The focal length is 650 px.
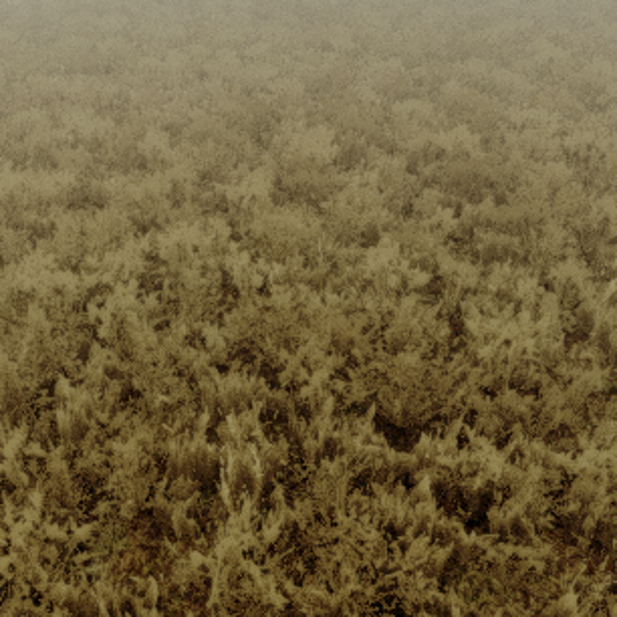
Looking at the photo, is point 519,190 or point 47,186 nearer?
point 47,186

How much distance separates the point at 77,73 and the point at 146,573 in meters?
9.08

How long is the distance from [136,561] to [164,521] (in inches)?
11.4

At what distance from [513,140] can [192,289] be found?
15.8 ft

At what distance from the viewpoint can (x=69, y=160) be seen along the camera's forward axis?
7.02 meters

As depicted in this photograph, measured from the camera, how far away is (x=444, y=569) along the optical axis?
3933mm

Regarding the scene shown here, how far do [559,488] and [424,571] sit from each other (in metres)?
1.00

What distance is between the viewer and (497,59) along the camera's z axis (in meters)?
12.7

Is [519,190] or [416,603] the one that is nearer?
[416,603]

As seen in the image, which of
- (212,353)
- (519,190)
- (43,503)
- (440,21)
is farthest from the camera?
(440,21)

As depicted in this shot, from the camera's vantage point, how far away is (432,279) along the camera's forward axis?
6393mm

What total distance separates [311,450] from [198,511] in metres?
0.77

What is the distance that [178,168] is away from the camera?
23.4 feet

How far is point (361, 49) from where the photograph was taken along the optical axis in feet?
40.1

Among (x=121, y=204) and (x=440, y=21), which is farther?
(x=440, y=21)

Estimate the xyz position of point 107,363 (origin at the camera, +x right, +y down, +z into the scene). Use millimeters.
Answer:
(-1499, 394, 4719)

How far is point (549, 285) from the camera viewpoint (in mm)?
6219

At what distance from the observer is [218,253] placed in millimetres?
6095

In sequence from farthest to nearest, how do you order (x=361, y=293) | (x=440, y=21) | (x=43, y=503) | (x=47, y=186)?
(x=440, y=21) > (x=47, y=186) > (x=361, y=293) > (x=43, y=503)

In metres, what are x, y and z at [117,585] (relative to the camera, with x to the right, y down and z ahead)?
(-1.03, 1.45, 3.55)

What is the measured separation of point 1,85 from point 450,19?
32.3 ft

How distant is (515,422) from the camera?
478cm

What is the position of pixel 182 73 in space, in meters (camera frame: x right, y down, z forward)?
(-2.32, -4.32, 11.19)
